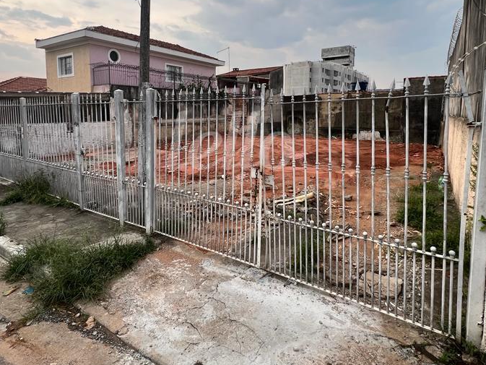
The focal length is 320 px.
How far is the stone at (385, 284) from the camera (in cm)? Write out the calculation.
Edges: (362, 280), (402, 289)
True span ≈ 39.0 cm
Apparent span = √((402 - 362)² + (289 - 280)²) = 41 px
Distance = focal length × true span / apparent span = 320 × 39.0 / 41 = 304.4 cm
